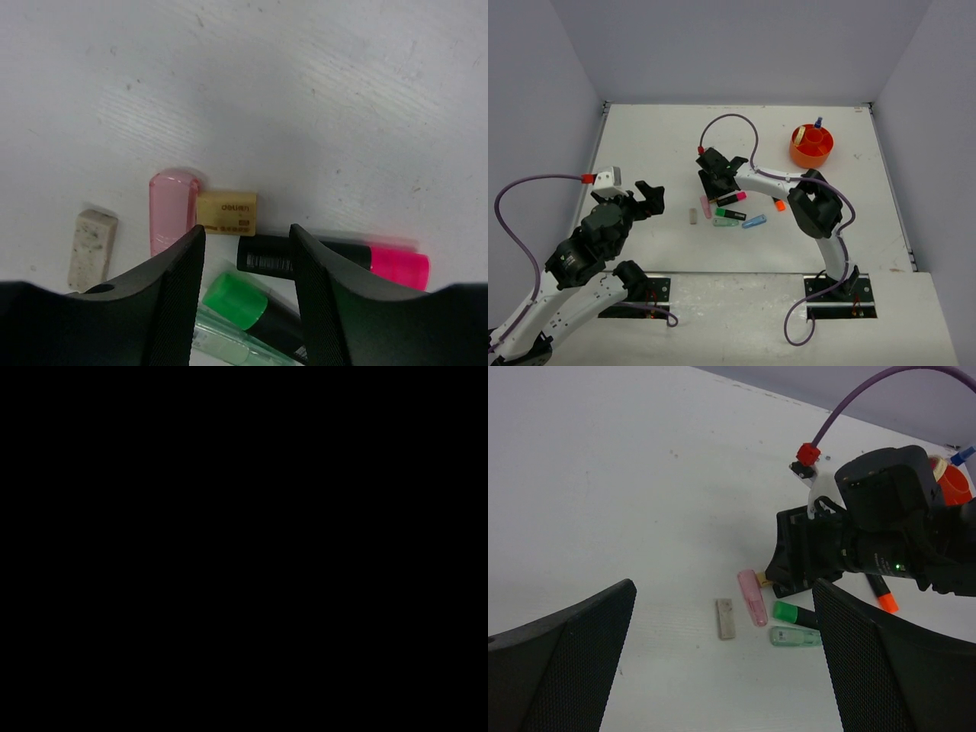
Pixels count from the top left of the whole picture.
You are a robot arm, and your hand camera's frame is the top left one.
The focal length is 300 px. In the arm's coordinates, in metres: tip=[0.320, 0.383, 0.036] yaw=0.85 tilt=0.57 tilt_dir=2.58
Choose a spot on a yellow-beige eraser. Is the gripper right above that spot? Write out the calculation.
Yellow-beige eraser: pixel (227, 213)
Going straight down, the gripper lands at: (249, 214)
Error right in the picture ≈ -0.011 m
Error up in the picture ≈ 0.001 m
Picture right, in the arm's axes = (cos(yaw), sin(yaw)) = (cos(0.85), sin(0.85)) = (0.660, 0.751)
Picture up, in the arm's axes = (-sin(yaw), cos(yaw)) = (-0.751, 0.660)
Move = error right · picture right + error up · picture up = -0.011 · (0.660, 0.751) + 0.001 · (-0.751, 0.660) = (-0.008, -0.008) m
Goal = tip + move = (0.320, 0.383) + (-0.008, -0.008) = (0.312, 0.375) m
Length of the move = √((-0.008)² + (-0.008)²) = 0.011 m
Lined up (within 0.02 m)? 0.011 < 0.02, so yes
